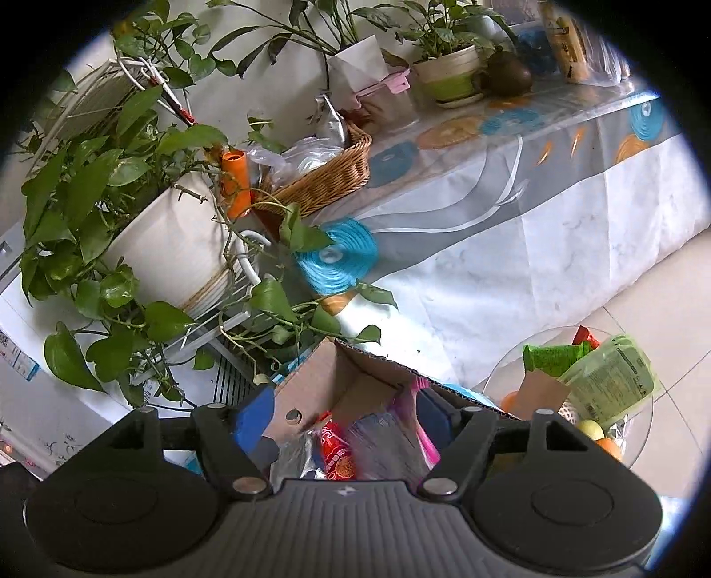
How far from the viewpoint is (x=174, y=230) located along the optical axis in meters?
0.34

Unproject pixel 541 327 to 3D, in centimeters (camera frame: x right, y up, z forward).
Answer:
(36.8, -4.5, 54.3)

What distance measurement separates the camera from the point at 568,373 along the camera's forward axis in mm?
397

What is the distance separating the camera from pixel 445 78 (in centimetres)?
48.3

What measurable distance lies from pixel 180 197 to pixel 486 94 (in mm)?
542

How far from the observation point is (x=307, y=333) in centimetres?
42.1

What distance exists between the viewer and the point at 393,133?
567mm

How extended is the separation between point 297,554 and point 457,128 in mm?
549

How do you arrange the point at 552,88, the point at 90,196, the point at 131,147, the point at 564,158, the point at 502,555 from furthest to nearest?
the point at 552,88, the point at 564,158, the point at 131,147, the point at 90,196, the point at 502,555

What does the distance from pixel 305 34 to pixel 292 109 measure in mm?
170

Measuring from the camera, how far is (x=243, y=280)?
389mm

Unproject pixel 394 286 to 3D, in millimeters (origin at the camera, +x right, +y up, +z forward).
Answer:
(69, 23, 458)

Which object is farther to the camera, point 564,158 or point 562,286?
point 562,286

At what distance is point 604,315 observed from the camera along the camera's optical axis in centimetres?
53.5

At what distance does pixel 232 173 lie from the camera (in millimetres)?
407

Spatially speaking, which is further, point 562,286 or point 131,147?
point 562,286

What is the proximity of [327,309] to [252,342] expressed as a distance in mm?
110

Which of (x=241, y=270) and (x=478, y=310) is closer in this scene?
(x=241, y=270)

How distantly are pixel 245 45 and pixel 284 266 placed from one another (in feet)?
1.52

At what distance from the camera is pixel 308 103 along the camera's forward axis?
1.930 feet

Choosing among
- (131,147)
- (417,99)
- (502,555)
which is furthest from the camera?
(417,99)

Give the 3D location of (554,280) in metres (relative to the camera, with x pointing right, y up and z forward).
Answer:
(0.355, 0.039, 0.482)

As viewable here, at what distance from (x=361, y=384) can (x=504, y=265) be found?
0.28 metres
